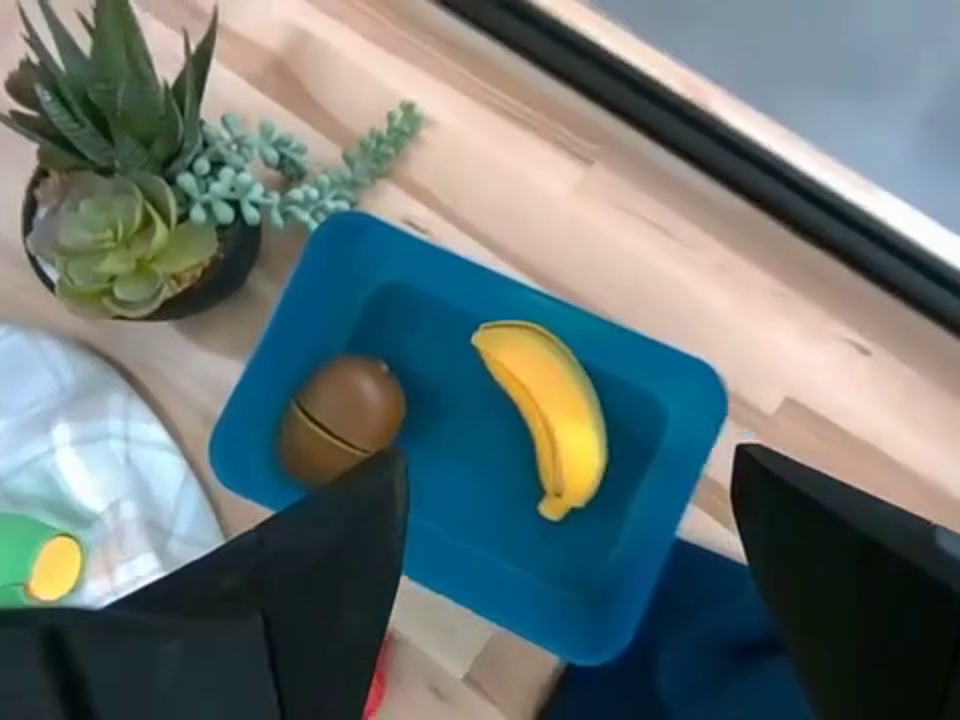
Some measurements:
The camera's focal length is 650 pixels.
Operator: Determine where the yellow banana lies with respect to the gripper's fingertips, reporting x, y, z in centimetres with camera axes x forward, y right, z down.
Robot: [18.9, -0.3, -1.8]
